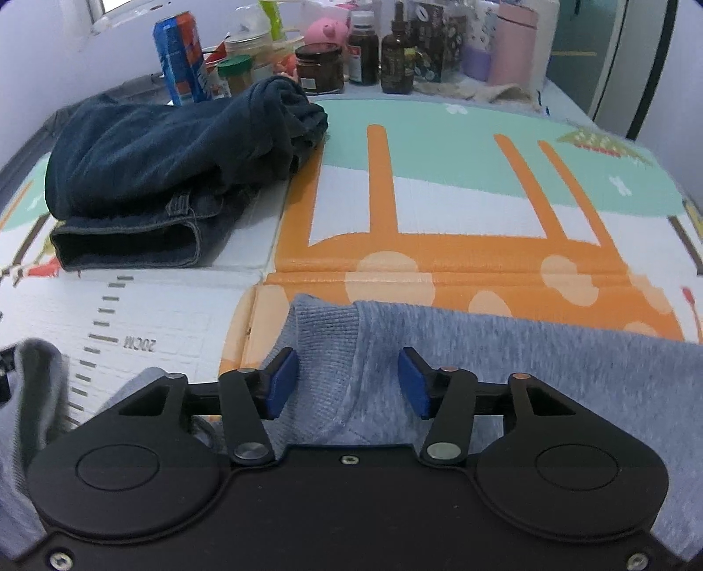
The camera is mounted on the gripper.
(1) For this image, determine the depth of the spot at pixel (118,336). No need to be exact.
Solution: 19 cm.
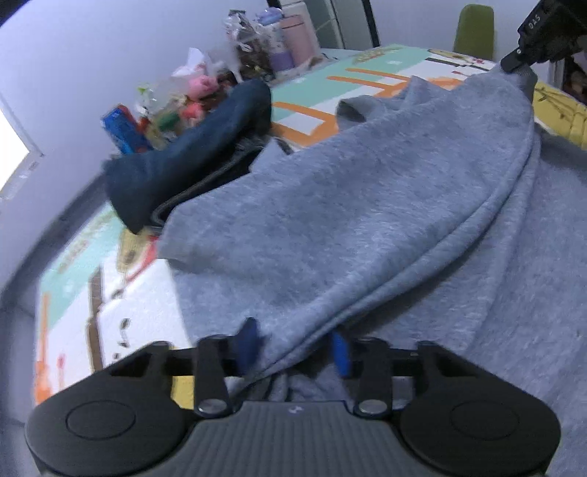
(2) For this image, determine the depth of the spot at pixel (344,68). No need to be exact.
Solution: 54 cm.
